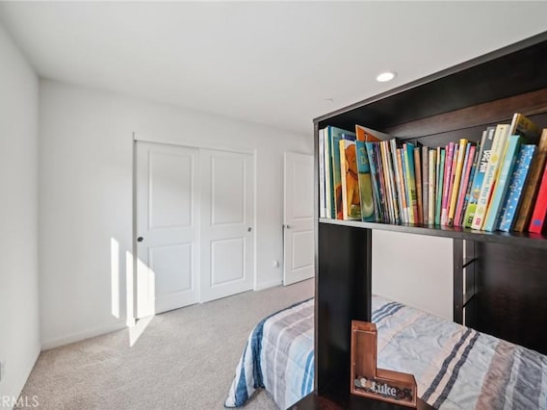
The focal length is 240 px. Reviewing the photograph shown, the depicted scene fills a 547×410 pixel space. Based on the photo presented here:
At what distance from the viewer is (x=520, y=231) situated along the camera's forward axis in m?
0.49

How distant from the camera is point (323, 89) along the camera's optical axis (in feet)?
7.93

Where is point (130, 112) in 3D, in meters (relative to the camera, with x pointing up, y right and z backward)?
(0.99, -1.51, -2.67)

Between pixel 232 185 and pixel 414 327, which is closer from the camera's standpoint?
pixel 414 327

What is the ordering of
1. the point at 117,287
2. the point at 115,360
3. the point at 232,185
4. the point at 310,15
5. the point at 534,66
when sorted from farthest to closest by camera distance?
the point at 232,185, the point at 117,287, the point at 115,360, the point at 310,15, the point at 534,66

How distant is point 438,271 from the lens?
2.50m

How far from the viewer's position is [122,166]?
8.64ft

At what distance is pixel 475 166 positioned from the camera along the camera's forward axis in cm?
56

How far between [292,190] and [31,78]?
2948 millimetres

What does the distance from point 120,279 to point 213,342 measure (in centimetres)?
119

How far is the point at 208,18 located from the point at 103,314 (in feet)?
9.12

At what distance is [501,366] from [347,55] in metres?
2.14

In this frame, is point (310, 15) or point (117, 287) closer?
point (310, 15)

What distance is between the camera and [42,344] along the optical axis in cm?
225

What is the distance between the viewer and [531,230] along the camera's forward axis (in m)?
0.47

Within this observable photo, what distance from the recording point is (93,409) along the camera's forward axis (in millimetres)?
1623

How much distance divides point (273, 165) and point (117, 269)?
231 centimetres

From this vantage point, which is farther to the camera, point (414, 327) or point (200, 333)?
point (200, 333)

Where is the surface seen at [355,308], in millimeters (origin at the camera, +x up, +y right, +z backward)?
(-430, 345, -992)

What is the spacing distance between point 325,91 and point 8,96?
243 cm

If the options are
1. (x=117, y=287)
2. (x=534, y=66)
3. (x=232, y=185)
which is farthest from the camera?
(x=232, y=185)

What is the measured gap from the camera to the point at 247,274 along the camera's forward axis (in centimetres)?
352

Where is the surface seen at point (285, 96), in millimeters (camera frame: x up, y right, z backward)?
(1159, 138, -2598)
